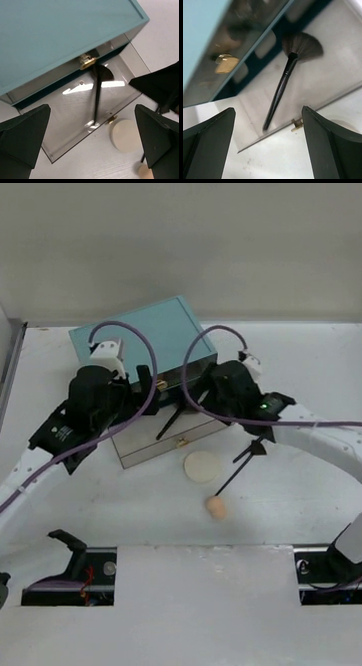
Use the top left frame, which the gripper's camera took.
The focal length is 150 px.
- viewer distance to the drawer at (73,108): 39 centimetres.
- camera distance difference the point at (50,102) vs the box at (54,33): 13 centimetres.
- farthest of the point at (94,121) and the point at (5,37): The point at (94,121).
